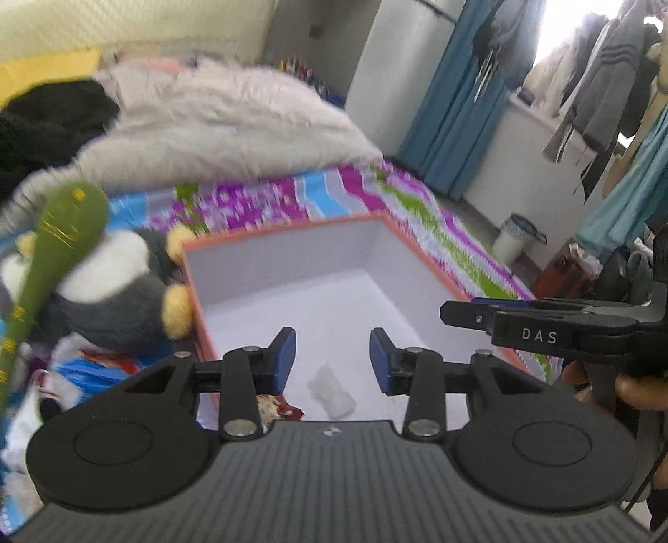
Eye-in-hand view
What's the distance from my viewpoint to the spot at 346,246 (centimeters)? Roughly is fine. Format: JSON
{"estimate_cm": 48}
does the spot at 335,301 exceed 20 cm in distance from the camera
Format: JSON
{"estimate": true}
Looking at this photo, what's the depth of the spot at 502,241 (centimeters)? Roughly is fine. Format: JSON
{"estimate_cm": 187}
